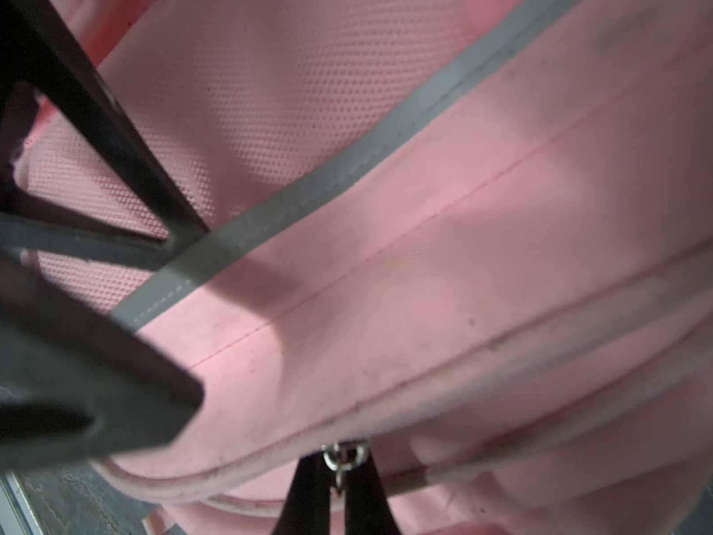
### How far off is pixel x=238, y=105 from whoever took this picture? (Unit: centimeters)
8

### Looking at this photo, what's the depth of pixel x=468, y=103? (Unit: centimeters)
7

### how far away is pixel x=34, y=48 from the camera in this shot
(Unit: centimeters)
6

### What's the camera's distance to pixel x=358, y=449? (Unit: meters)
0.08

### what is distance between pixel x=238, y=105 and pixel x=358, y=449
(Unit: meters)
0.10

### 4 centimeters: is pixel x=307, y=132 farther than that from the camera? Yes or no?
Yes

